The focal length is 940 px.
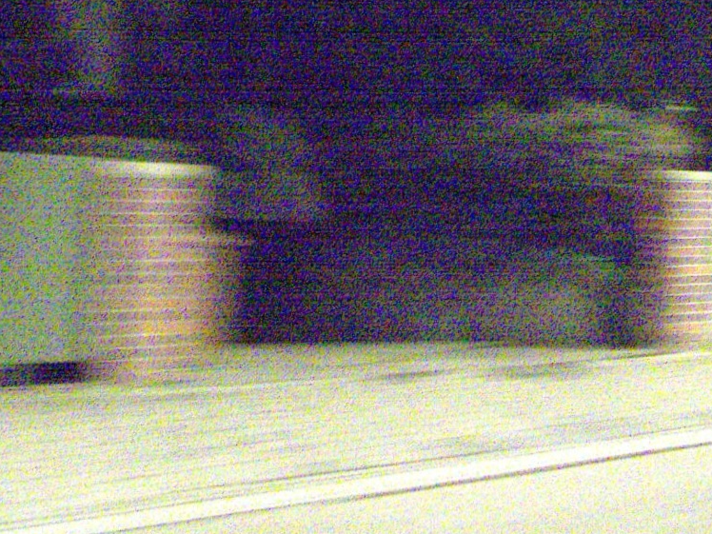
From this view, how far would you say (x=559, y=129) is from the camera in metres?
10.5

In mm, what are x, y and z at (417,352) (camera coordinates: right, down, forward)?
(577, 745, 8649)

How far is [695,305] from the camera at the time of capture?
8383 mm

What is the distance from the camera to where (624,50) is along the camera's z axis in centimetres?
1359

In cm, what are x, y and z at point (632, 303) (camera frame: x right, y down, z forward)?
(278, 35, 921)

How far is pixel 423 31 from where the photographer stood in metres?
15.8

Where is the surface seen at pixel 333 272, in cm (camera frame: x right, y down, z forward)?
(-38, 9, 1787)

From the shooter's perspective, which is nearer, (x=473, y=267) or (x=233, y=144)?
(x=473, y=267)

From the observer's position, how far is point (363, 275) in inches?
643

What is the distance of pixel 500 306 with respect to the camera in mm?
11838

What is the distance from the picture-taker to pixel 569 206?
10181 mm

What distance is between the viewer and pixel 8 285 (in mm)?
6601

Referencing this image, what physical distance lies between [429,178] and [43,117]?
6.38 meters

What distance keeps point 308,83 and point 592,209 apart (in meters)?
23.1

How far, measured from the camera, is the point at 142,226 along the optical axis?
6.70 meters

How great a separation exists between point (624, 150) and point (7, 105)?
34.1ft

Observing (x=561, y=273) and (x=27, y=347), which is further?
(x=561, y=273)

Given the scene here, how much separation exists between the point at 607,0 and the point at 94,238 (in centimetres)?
900

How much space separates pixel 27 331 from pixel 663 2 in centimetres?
1149

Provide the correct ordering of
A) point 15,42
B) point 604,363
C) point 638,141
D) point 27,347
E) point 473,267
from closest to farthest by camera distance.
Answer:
1. point 27,347
2. point 604,363
3. point 638,141
4. point 473,267
5. point 15,42

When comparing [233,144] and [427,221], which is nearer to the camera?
[427,221]

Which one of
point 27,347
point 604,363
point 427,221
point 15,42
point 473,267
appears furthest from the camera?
point 15,42

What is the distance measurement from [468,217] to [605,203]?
2.72 m
